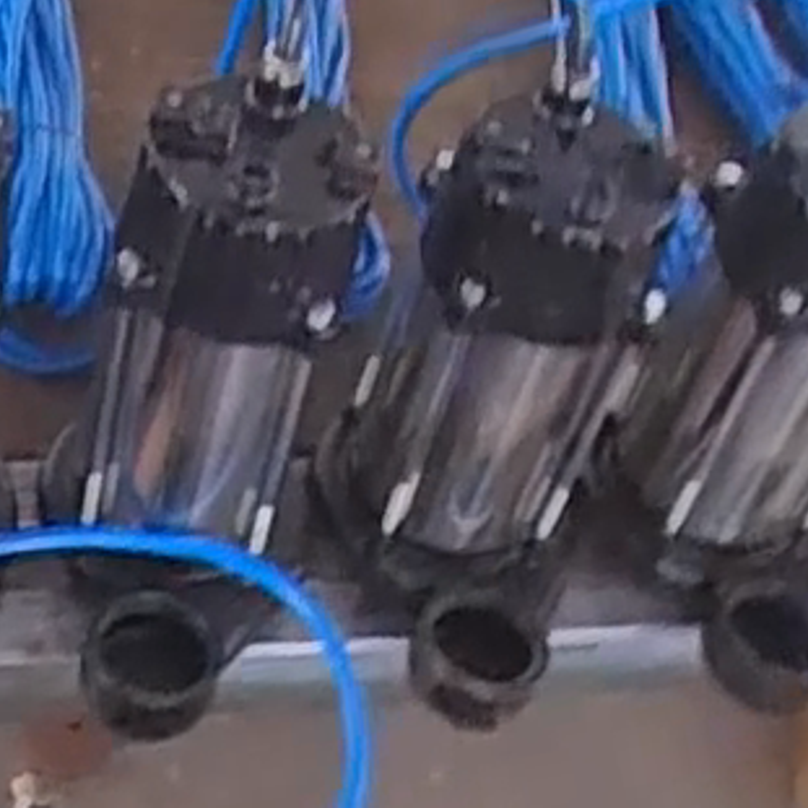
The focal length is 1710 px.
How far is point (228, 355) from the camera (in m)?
0.624
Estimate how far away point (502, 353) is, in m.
0.649
